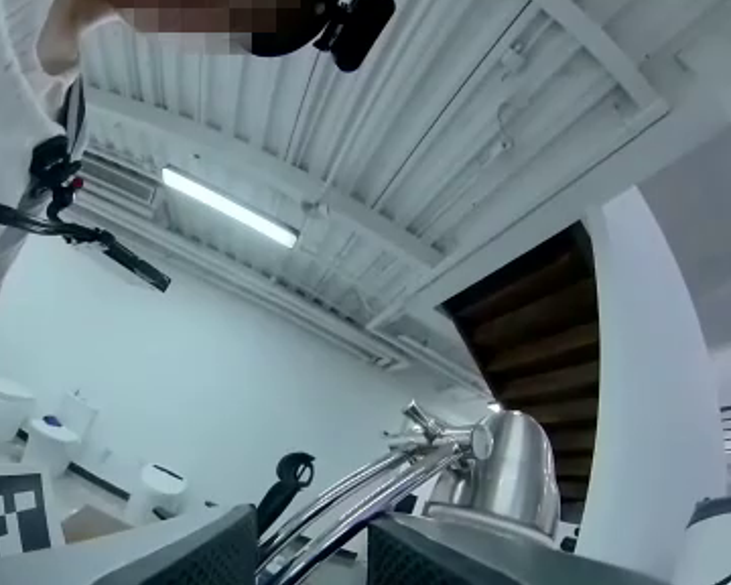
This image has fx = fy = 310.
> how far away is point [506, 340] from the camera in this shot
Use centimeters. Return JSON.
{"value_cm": 229.3}
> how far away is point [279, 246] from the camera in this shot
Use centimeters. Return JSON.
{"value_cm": 289.0}
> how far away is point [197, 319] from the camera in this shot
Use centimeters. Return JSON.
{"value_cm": 277.9}
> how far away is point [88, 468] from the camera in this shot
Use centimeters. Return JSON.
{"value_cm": 175.0}
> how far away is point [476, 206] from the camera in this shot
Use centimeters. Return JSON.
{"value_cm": 194.4}
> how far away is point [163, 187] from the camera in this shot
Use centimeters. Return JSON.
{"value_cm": 251.5}
